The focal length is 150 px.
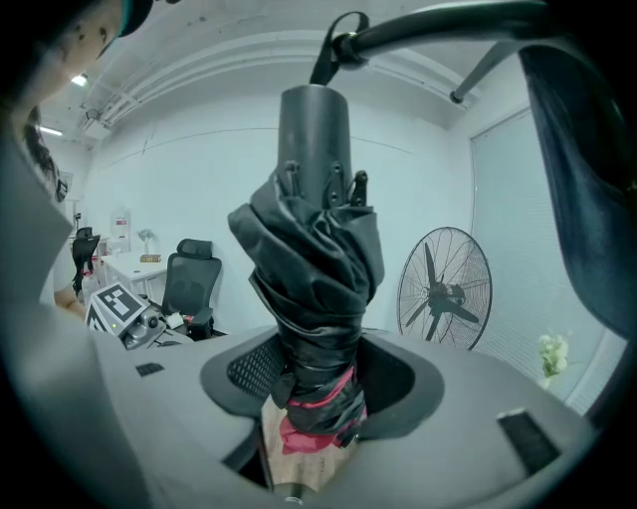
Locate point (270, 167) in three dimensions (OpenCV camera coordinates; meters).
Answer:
(-0.432, -0.739, 1.164)

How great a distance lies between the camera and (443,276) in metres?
0.716

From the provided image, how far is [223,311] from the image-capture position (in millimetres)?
1302

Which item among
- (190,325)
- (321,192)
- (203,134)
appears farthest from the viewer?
(203,134)

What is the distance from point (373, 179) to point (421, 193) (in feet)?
1.549

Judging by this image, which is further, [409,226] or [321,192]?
[409,226]

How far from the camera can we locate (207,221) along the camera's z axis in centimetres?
120.1

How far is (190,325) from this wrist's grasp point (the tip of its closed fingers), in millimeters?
1075

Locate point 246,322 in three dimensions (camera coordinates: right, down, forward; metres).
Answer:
(-0.725, 0.690, 1.311)

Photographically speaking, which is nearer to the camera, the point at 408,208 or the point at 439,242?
the point at 439,242

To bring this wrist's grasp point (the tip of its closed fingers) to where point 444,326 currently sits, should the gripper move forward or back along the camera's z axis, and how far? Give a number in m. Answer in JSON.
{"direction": "forward", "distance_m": 0.598}

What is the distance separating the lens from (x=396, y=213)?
1.203m

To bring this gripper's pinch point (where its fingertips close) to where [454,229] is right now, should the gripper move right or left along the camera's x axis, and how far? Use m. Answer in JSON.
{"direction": "right", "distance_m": 0.737}

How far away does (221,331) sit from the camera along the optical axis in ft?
4.394

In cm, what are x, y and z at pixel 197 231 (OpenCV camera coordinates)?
(-118.5, -20.8, 120.9)

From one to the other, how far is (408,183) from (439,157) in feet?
1.685

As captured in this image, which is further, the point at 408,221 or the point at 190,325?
the point at 408,221

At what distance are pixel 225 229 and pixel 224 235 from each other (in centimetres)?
5.5

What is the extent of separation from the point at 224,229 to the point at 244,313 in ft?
2.682

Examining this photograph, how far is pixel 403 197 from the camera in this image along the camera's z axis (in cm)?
118.5

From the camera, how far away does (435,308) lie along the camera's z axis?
740 millimetres

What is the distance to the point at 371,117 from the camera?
1.114m

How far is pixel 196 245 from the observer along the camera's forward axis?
1.158m

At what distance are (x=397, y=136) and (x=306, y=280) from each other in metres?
1.710

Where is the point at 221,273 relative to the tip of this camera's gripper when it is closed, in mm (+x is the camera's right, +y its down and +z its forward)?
(-918, 147, 1147)

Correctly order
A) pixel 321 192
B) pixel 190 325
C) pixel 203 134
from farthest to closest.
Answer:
pixel 203 134
pixel 190 325
pixel 321 192

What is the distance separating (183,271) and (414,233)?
6.817 feet
